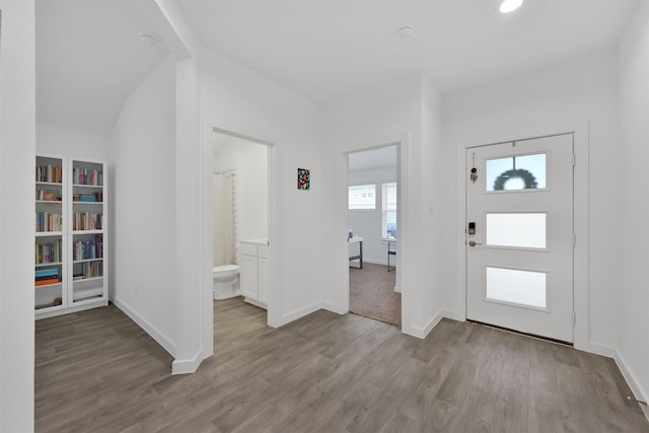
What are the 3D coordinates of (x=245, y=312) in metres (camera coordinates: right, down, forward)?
(-0.98, 1.20, 3.32)

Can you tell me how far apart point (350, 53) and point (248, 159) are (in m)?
2.55

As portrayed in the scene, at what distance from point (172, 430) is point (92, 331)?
2.05m

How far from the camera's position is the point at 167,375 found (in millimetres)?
2039

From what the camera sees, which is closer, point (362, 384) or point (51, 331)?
point (362, 384)

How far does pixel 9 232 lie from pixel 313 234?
8.75 ft

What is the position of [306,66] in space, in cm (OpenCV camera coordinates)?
(-18, -148, 264)

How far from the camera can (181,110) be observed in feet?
6.86

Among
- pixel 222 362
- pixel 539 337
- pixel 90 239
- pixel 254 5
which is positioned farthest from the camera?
pixel 90 239

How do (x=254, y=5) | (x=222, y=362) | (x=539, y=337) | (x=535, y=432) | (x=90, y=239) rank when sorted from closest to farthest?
(x=535, y=432) < (x=254, y=5) < (x=222, y=362) < (x=539, y=337) < (x=90, y=239)

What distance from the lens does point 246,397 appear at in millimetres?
1821

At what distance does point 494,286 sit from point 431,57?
2.44 metres

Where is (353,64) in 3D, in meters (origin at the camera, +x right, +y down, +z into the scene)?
(0.28, -1.48, 2.61)

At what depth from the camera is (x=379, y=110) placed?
2992 mm

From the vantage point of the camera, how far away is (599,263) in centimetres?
238

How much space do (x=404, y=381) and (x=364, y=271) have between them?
401cm

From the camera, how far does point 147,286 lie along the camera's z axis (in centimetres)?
278

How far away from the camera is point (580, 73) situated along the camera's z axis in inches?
96.6

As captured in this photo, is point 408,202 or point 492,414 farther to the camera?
point 408,202

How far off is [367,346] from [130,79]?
3.73 meters

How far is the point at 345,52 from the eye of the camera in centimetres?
241

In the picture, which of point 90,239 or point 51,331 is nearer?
point 51,331

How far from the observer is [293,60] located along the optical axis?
2.54 meters
